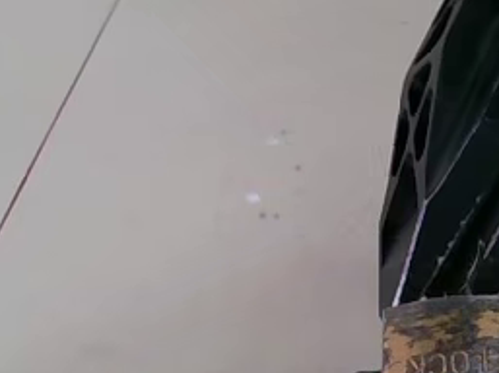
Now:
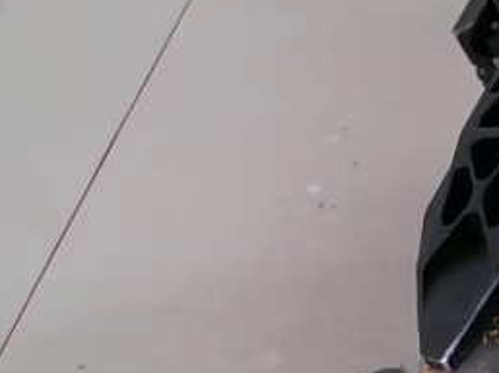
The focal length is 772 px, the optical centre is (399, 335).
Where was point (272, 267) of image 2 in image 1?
[211, 290]
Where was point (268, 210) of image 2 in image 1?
[204, 227]
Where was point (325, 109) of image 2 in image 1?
[261, 112]
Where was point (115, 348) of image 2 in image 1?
out of view
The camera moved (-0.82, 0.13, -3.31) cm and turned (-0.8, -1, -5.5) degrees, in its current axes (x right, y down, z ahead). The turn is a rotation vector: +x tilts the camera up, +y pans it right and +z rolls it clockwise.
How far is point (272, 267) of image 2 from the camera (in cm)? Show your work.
Match in image 1: (211, 290)
Lens distortion: small
Without the rotation = (211, 290) rotated by (0.8, 1, 5.5) degrees = (231, 262)
Parallax in x = 231 − 272 = -41 px
Pixels from centre = 231 − 399 = -168 px
Depth = (focal length × move right − pixels from centre × move ahead) ÷ parallax = (772 × (-0.82) − (-168) × (-3.31)) ÷ (-41) = (-633.04 − 556.08) ÷ (-41) = -1189.12 ÷ (-41) = 29.0 cm
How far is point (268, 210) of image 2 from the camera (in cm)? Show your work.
Match in image 1: (204, 227)
Lens distortion: small
Without the rotation = (204, 227) rotated by (0.8, 1, 5.5) degrees = (230, 199)
Parallax in x = 230 − 268 = -38 px
Pixels from centre = 230 − 399 = -169 px
Depth = (focal length × move right − pixels from centre × move ahead) ÷ parallax = (772 × (-0.82) − (-169) × (-3.31)) ÷ (-38) = (-633.04 − 559.39) ÷ (-38) = -1192.43 ÷ (-38) = 31.4 cm
